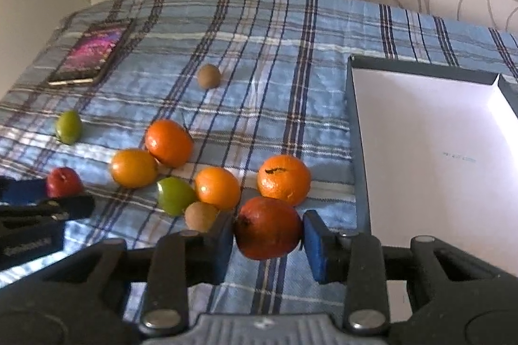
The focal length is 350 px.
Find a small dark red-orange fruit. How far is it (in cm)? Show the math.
Location: (266, 227)
Endpoints: (268, 197), (268, 259)
Apparent size = 259 - 197 = 62 px
True size ≈ 2.5 cm
Depth = focal length × true size / apparent size = 350 × 2.5 / 62 = 14.1 cm
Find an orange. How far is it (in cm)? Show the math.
Location: (284, 178)
Endpoints: (259, 169), (310, 186)
Apparent size = √((310 - 259)² + (186 - 169)²) = 54 px
True size ≈ 3.7 cm
Depth = focal length × true size / apparent size = 350 × 3.7 / 54 = 24.0 cm
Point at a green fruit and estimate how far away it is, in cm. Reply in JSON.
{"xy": [177, 195], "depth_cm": 23.3}
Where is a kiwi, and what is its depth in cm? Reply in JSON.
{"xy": [201, 214], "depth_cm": 22.0}
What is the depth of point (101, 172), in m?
0.274
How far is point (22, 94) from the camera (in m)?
0.366
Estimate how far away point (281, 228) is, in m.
0.131
